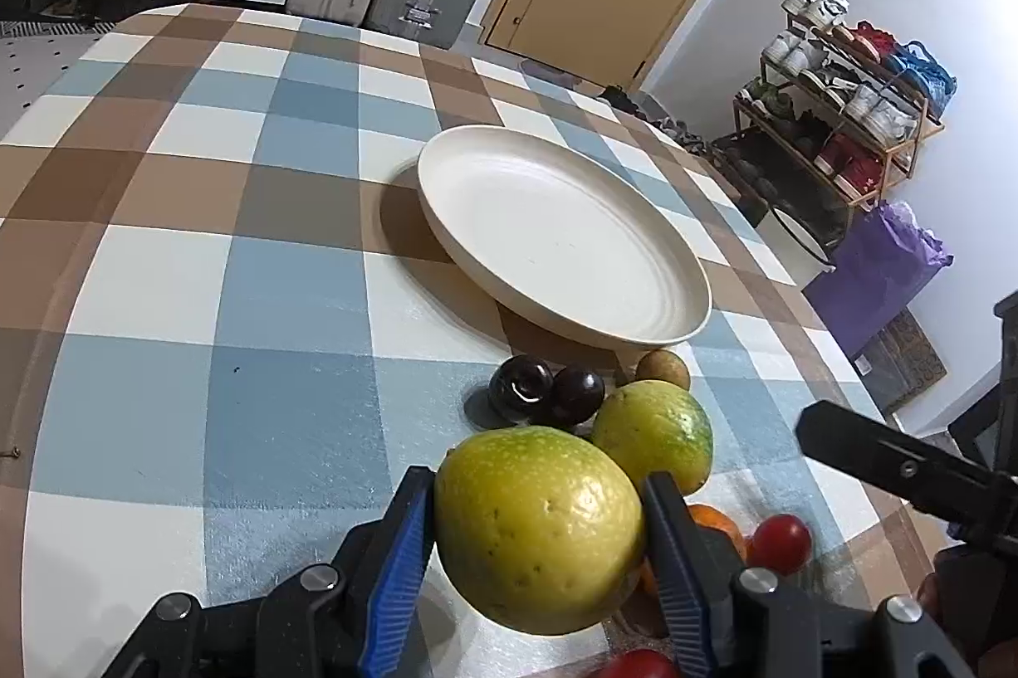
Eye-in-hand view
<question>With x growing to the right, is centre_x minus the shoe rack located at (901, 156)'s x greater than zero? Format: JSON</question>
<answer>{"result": "no"}</answer>
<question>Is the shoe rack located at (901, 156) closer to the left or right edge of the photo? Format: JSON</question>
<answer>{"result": "right"}</answer>
